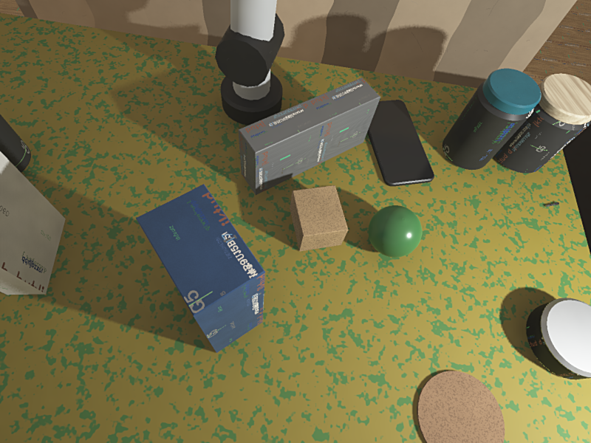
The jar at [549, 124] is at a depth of 468 millimeters.
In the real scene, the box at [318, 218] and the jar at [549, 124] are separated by 312 millimeters, point to point.
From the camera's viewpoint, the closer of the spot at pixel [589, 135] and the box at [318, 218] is the box at [318, 218].
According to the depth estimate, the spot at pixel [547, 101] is 459 millimeters from the camera.
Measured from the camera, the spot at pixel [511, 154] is 530 millimeters away.
